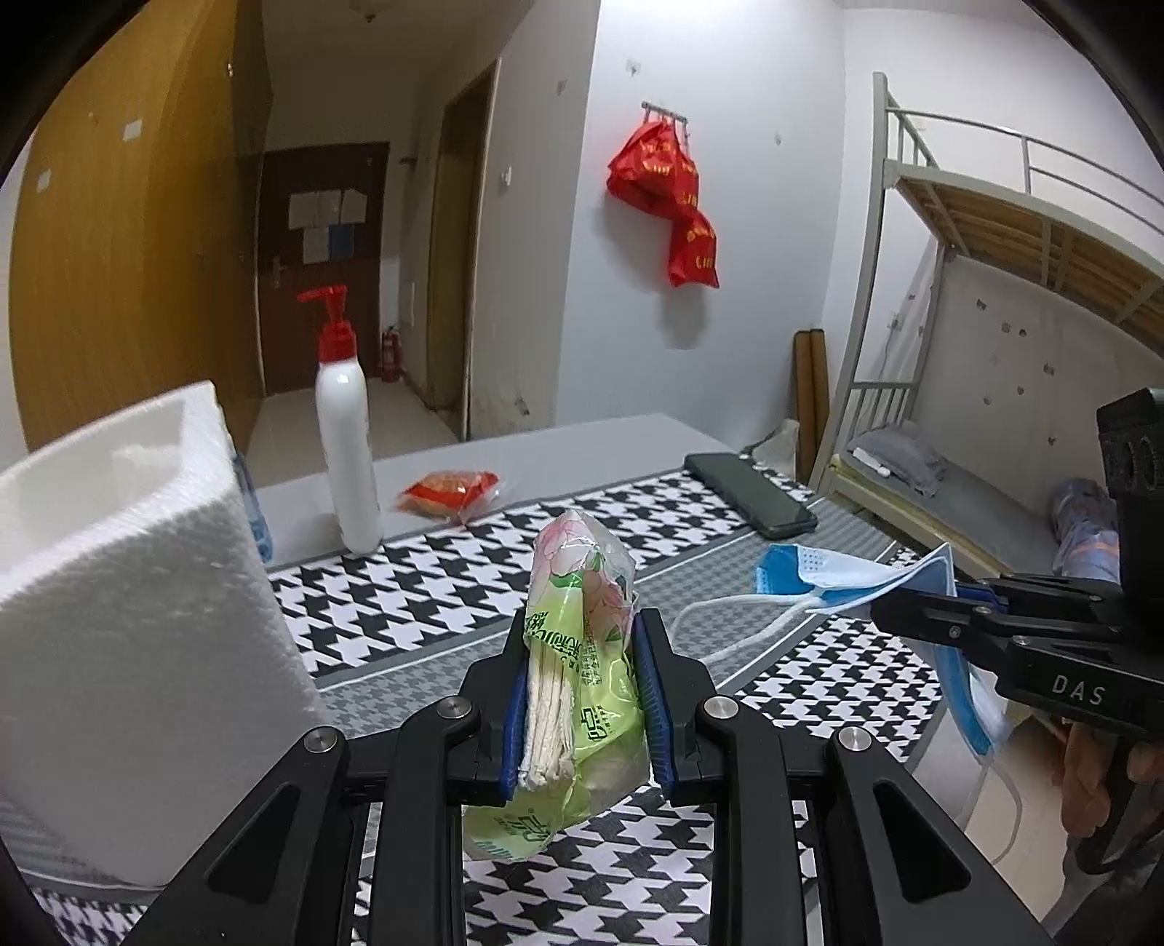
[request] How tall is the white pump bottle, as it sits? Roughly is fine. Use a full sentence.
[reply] In this pose, the height of the white pump bottle is 164 millimetres.
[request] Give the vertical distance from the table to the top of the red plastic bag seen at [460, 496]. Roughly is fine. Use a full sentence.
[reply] The top of the red plastic bag seen at [460, 496] is 28 millimetres above the table.
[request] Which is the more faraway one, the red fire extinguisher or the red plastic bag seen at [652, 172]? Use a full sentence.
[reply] Ranking the red fire extinguisher and the red plastic bag seen at [652, 172] by depth, the farther comes out as the red fire extinguisher.
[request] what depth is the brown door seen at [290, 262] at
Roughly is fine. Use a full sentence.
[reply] As far as I can tell, the brown door seen at [290, 262] is 2534 millimetres from the camera.
